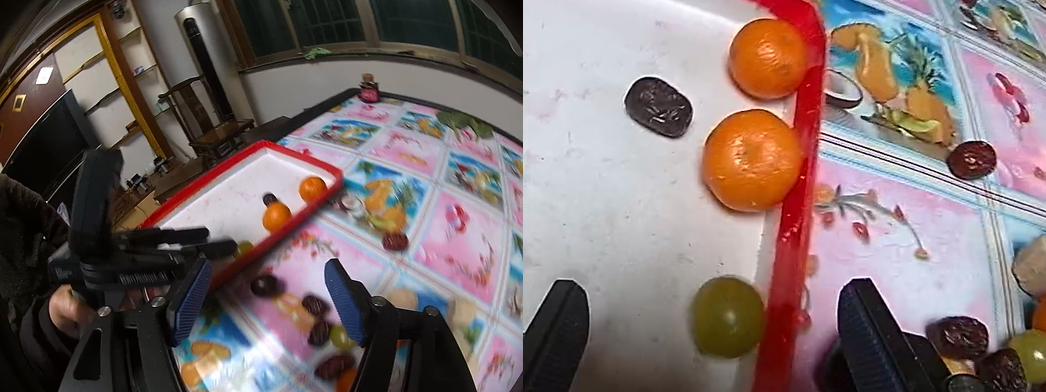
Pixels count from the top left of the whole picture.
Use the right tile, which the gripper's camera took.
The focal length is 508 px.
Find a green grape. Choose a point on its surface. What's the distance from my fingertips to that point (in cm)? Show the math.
Where the fingertips would meet: at (711, 290), depth ≈ 13.1 cm
Green grape: at (728, 316), depth ≈ 14.5 cm
Ahead = object depth - fingertip depth = 14.5 - 13.1 = 1.4 cm
Right of the fingertips ≈ 0.5 cm
Down from the fingertips ≈ 1.2 cm
Total distance = √(ahead² + right² + down²) = √(1.4² + 0.5² + 1.2²) = 1.9 cm
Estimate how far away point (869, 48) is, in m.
0.296
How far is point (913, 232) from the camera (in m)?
0.216
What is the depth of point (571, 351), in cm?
9.8
